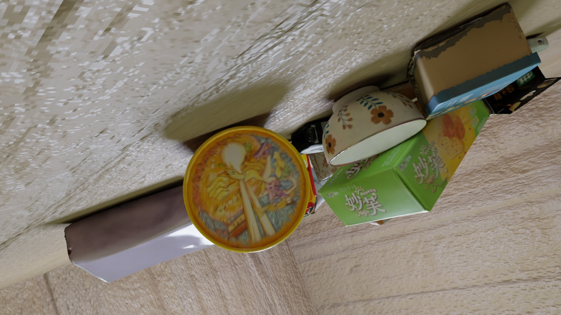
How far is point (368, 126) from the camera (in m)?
0.414
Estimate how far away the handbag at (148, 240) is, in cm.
64.6
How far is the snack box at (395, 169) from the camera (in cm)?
55.6
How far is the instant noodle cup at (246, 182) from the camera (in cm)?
42.6
